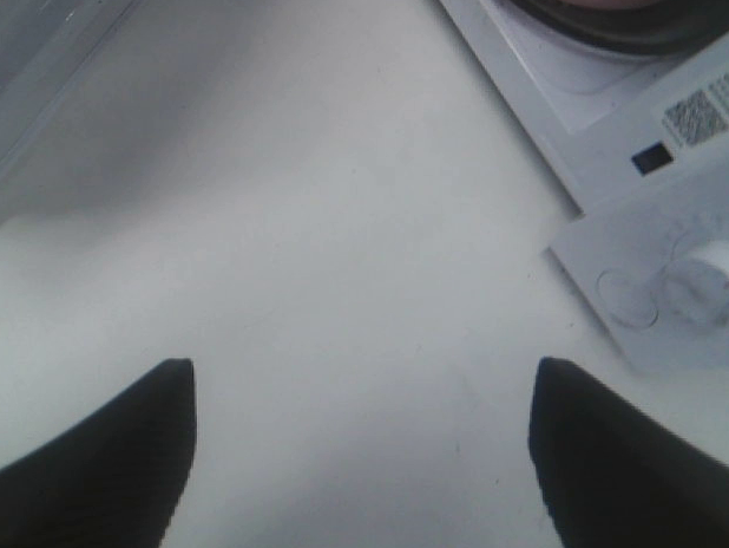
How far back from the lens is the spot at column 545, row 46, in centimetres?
35.6 cm
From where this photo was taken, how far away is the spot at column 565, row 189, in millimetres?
384 mm
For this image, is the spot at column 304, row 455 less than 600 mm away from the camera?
yes
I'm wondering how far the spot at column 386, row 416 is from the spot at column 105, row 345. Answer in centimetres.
14.7 cm
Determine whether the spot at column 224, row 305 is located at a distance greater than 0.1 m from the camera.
yes
